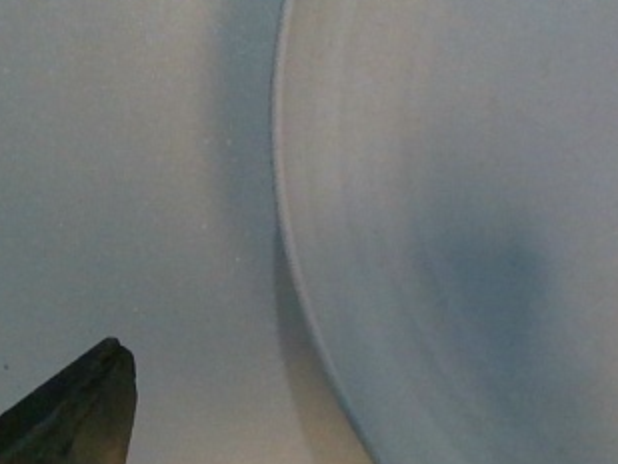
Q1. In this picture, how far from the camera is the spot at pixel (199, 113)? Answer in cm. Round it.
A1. 15cm

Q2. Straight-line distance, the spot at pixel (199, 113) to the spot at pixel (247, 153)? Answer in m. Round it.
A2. 0.01m

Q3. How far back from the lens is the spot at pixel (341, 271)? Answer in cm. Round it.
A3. 14cm

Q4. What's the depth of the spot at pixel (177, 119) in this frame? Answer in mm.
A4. 151mm

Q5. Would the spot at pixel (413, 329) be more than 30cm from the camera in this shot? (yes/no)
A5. no

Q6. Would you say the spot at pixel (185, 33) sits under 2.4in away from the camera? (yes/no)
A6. no

